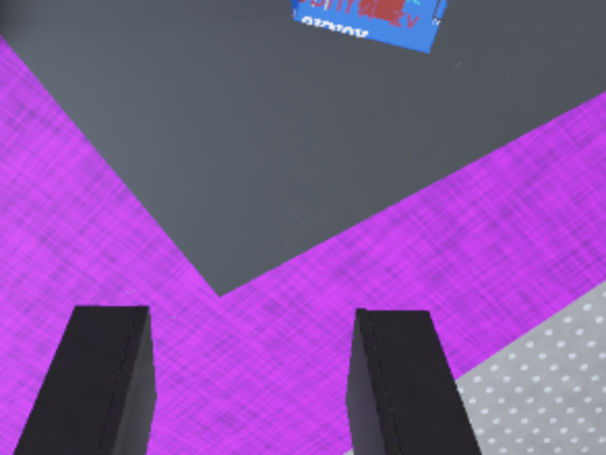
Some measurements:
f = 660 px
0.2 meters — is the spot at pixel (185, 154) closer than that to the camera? nope
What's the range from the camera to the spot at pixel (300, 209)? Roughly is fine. 0.43 meters
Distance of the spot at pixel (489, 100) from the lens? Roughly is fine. 0.40 meters
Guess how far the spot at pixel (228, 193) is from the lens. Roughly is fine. 0.42 meters
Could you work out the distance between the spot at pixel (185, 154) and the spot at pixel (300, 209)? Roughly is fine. 0.08 meters
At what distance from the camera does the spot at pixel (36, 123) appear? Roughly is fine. 0.39 meters
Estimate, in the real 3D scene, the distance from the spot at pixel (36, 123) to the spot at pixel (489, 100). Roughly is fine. 0.27 meters
